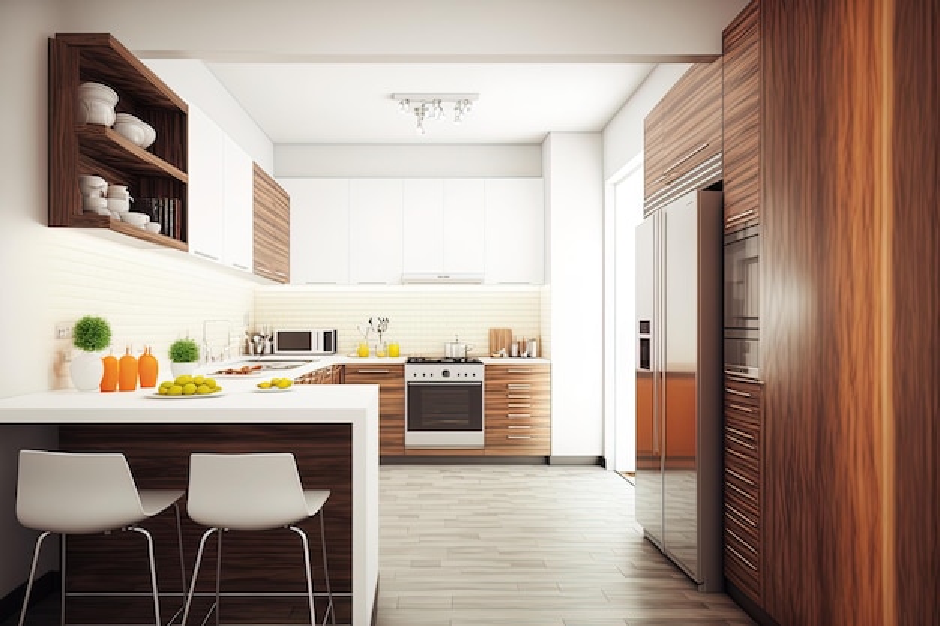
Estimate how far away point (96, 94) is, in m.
3.289
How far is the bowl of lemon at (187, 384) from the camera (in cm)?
302.0
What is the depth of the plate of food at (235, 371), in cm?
476.2
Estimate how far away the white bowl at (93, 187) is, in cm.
330.7
